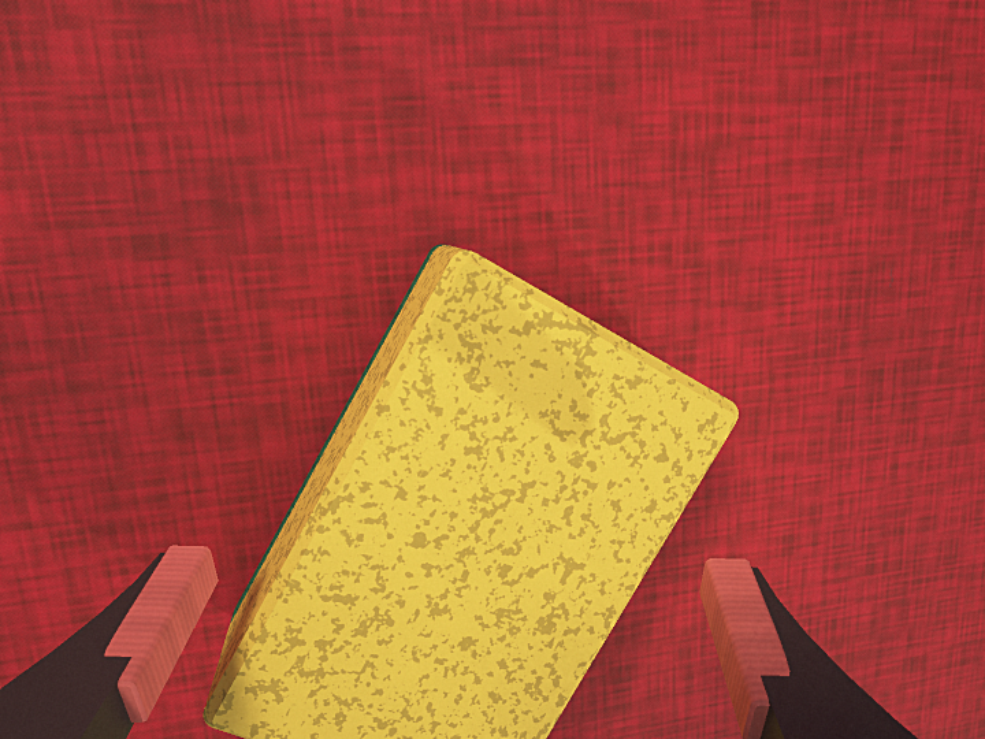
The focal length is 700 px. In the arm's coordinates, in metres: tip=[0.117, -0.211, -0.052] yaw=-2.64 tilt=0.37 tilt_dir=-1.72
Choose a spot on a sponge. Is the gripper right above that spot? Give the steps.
Sponge: at (467, 522)
Going straight down, the gripper lands at: (450, 551)
Gap right in the image ≈ 0.003 m
Gap up in the image ≈ 0.005 m
Image right, in the arm's axes = (cos(yaw), sin(yaw)) = (cos(-2.64), sin(-2.64)) = (-0.877, -0.481)
Image up, in the arm's axes = (-sin(yaw), cos(yaw)) = (0.481, -0.877)
Move = gap right × image right + gap up × image up = 0.003 × (-0.877, -0.481) + 0.005 × (0.481, -0.877) = (0.000, -0.006) m
New position = tip + move = (0.117, -0.211) + (0.000, -0.006) = (0.117, -0.217) m
Length of the move = √(0.000² + (-0.006)²) = 0.006 m
Lined up (within 0.02 m)? 0.006 < 0.02, so yes
